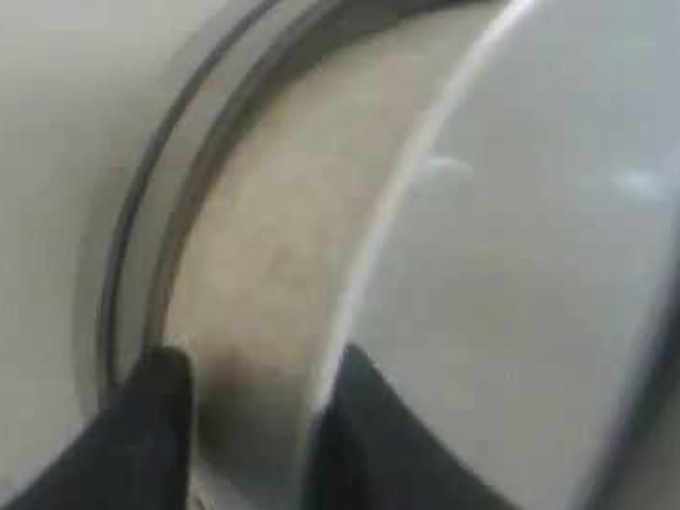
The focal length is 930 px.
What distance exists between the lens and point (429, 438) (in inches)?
3.80

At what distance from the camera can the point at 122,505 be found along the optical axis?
8.0 cm

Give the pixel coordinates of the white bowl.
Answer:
(565, 198)

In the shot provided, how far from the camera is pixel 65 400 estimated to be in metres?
0.212

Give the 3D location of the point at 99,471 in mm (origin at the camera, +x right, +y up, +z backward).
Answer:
(-22, -20, -86)

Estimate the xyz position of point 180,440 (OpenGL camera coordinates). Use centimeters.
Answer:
(-1.9, -2.2, -11.1)

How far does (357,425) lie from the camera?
98 millimetres

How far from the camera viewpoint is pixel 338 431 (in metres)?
0.098

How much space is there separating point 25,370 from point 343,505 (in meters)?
0.136

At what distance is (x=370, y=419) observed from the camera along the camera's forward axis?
0.100 m

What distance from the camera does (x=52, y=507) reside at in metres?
0.079

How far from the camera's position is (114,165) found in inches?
8.22
